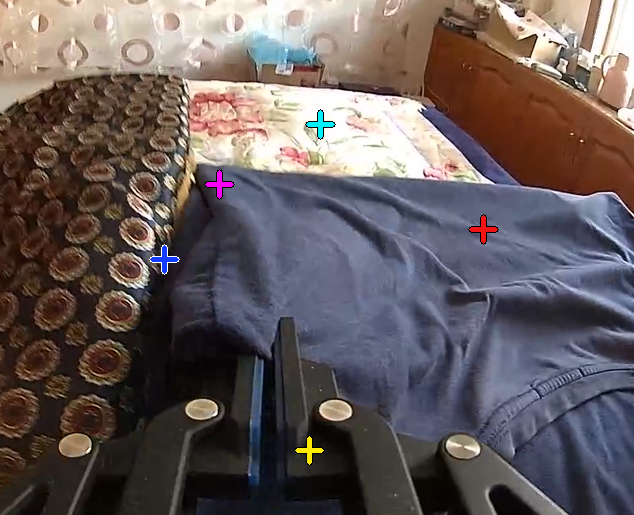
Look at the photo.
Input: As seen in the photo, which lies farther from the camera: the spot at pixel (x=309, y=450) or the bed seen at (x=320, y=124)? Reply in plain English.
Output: Seen from the camera, of the spot at pixel (x=309, y=450) and the bed seen at (x=320, y=124) the further one is the bed seen at (x=320, y=124).
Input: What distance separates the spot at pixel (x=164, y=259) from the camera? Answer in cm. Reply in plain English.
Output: Relative to the camera, the spot at pixel (x=164, y=259) sits at a depth of 16.0 cm.
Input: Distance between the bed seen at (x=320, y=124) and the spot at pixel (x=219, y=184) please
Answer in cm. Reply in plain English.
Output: The direct distance between the bed seen at (x=320, y=124) and the spot at pixel (x=219, y=184) works out to 91.1 cm.
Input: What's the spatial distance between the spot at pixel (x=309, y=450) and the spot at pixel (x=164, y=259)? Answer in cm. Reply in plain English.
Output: The vector from the spot at pixel (x=309, y=450) to the spot at pixel (x=164, y=259) has a length of 11.3 cm.
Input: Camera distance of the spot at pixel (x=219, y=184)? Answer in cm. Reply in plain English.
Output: The z-distance from the camera to the spot at pixel (x=219, y=184) is 23.9 cm.
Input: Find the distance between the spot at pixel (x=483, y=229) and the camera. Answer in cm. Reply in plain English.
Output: The spot at pixel (x=483, y=229) is at a depth of 30.0 cm.
